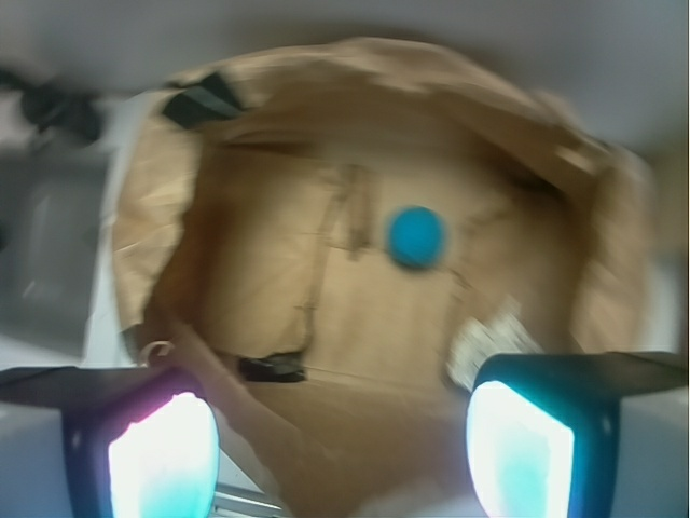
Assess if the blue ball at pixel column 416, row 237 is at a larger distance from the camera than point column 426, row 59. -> yes
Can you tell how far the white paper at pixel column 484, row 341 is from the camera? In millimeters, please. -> Roughly 246 millimeters.
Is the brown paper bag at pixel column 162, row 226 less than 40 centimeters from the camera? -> yes
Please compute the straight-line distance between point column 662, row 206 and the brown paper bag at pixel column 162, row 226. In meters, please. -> About 0.317 meters apart.
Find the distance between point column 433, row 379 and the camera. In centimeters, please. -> 25.9 centimeters or so.
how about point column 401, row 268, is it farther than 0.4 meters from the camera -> no
